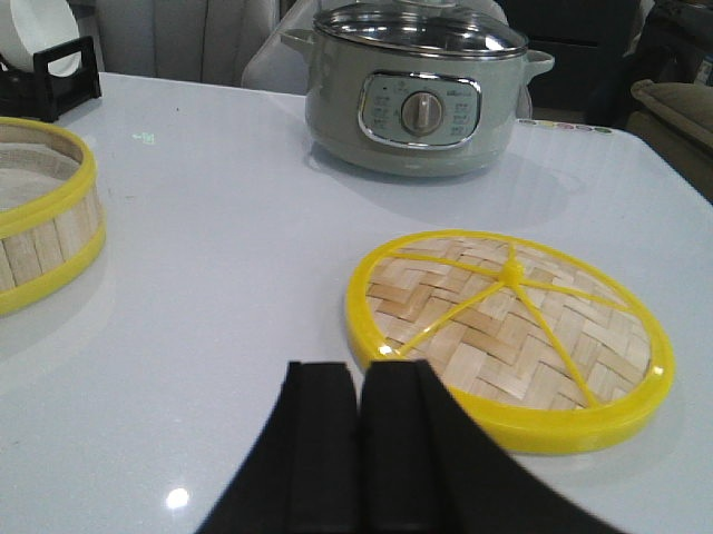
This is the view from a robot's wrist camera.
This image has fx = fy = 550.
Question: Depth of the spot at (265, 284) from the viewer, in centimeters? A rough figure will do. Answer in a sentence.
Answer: The spot at (265, 284) lies at roughly 42 cm from the camera.

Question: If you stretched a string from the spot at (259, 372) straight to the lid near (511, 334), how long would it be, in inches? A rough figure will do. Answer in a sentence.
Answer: The real-world distance between the spot at (259, 372) and the lid near (511, 334) is approximately 6 in.

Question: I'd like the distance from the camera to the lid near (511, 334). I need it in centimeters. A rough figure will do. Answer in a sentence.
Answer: The lid near (511, 334) is at a depth of 34 cm.

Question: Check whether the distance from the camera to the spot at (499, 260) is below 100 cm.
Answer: yes

